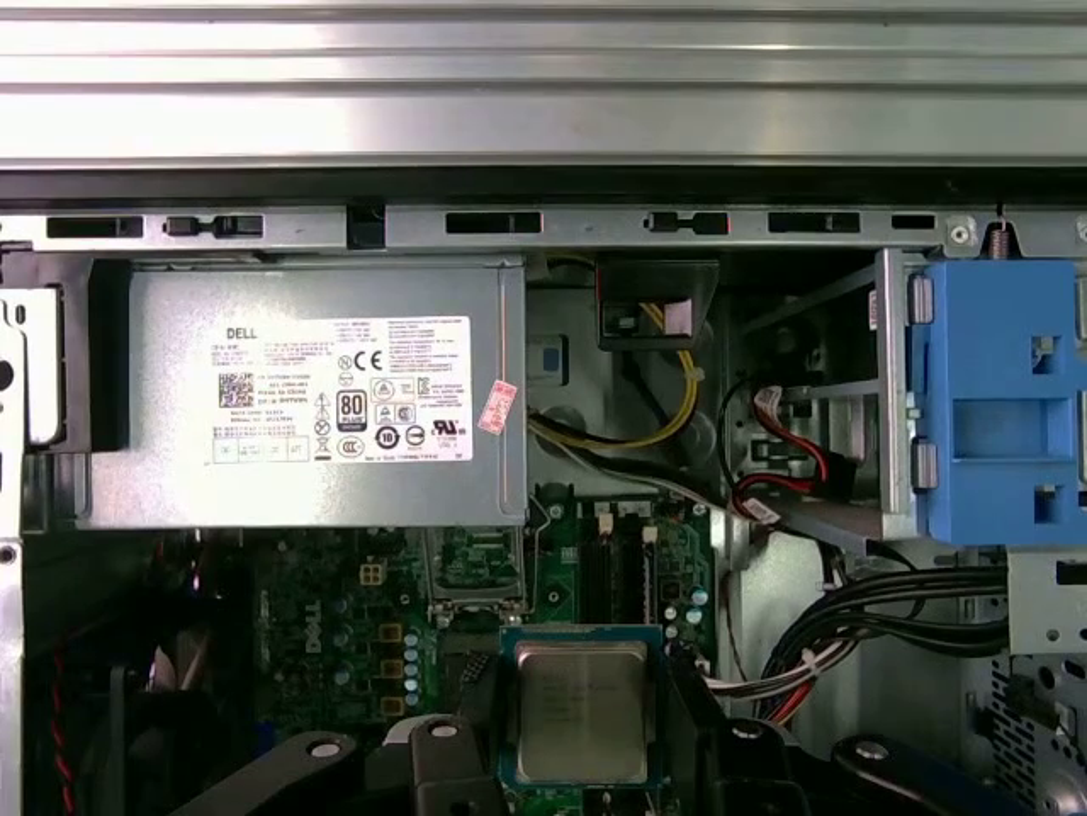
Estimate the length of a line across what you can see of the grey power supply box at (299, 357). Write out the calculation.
True size ~ 7.7 cm
Edge pixels: (299, 262), (301, 524)
Apparent size = sqrt((301 - 299)**2 + (524 - 262)**2) = 262 px
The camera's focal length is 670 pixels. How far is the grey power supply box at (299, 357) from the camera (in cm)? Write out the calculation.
Depth = focal length * true size / apparent size = 670 * 7.7 / 262 = 19.7 cm
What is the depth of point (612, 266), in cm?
19.9
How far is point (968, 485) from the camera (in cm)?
18.9
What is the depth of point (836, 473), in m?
0.27
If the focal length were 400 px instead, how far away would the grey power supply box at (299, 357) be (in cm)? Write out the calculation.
Depth = focal length * true size / apparent size = 400 * 7.7 / 262 = 11.8 cm
